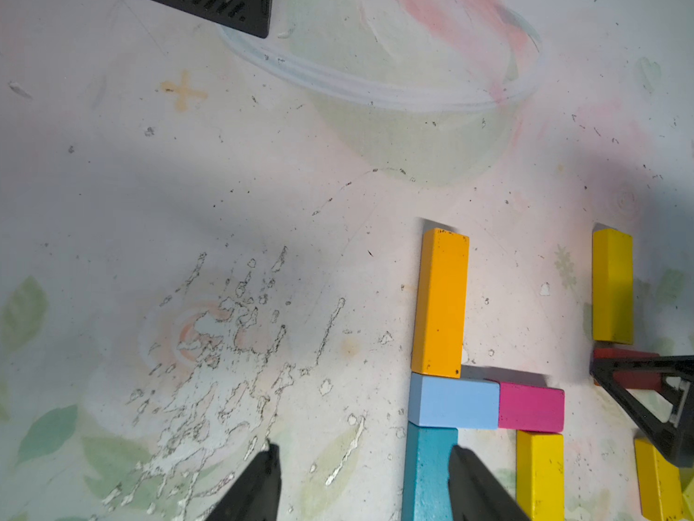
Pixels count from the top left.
what is distance of the point at x=688, y=516 to the camera
Give it in millimetres.
237 mm

Could you check which is nearer to the camera, the point at x=256, y=346 or the point at x=583, y=460?
the point at x=256, y=346

Please tell me the depth of the point at x=97, y=254 as seen from the camera. Give it in millimetres.
167 mm

Estimate how far from the lens the point at x=289, y=488 is. Give it in millimetres.
175 mm

From the viewpoint of this shot, is the point at x=566, y=329 under 530 mm away? True or false?
true

From where this photo was taken, how far away is the point at x=462, y=82 (millimetres)?
245 mm

